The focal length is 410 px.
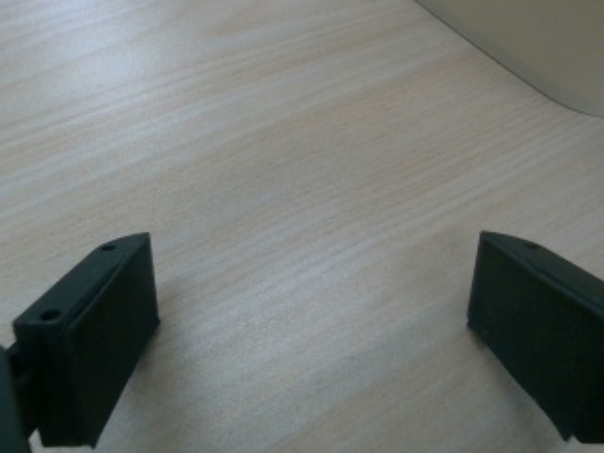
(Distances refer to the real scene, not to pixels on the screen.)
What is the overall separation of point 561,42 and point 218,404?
0.482 ft

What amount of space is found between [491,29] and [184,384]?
0.15 meters

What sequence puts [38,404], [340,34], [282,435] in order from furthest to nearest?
1. [340,34]
2. [282,435]
3. [38,404]

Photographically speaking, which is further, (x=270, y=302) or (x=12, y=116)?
(x=12, y=116)

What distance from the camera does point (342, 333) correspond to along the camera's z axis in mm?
103

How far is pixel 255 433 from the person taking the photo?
0.298 ft

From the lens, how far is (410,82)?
0.15 meters

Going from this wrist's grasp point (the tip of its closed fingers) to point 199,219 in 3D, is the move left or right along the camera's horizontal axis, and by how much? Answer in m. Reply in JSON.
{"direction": "left", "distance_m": 0.033}

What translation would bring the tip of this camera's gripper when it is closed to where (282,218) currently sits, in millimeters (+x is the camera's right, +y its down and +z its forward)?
(-10, -10, 4)

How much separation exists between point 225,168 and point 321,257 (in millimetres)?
41

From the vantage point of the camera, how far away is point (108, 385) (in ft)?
0.22

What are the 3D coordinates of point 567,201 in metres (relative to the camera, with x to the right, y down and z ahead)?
(0.079, -0.008, 0.126)

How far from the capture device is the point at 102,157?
12.6cm

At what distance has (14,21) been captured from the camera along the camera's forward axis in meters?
0.16

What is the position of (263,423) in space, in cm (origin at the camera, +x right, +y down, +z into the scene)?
(-0.9, 4.5, 9.2)

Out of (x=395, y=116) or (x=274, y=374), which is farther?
(x=395, y=116)

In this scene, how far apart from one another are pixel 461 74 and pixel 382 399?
117mm

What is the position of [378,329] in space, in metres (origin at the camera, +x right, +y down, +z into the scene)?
(0.019, 0.026, 0.104)

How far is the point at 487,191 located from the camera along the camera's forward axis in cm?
12.6

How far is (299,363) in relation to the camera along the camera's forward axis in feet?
0.32

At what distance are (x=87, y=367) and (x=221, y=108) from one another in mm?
99

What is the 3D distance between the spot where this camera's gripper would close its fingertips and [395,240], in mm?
23

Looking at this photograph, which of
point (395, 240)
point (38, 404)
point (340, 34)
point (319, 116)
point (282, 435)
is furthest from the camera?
point (340, 34)

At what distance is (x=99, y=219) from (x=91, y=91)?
0.176 ft

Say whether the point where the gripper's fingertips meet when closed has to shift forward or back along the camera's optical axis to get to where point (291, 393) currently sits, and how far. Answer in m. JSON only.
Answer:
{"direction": "back", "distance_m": 0.019}

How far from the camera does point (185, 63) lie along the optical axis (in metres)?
0.15
